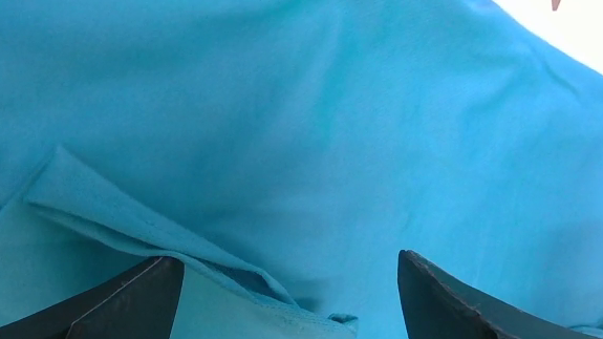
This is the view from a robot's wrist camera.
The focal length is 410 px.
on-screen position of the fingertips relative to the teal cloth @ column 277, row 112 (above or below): below
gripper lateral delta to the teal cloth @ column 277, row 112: left: 0.2 inches
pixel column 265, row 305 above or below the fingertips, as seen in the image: below
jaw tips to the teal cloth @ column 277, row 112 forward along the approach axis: 2.0 inches
